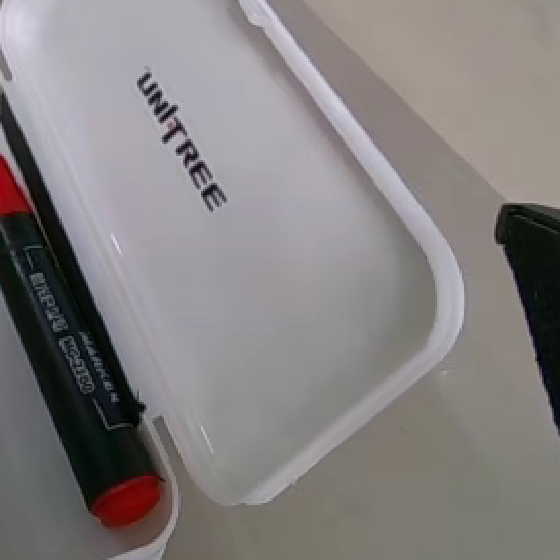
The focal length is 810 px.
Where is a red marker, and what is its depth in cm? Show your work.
Location: (78, 380)
Edges: (24, 349), (85, 324)
Apparent span = √((85 - 24)² + (349 - 324)²) = 66 px
Physical span ≈ 1.8 cm
Depth = focal length × physical span / apparent span = 810 × 1.8 / 66 = 22.1 cm
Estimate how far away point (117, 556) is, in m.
0.189
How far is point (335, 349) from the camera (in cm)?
17.0
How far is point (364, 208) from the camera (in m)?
0.168
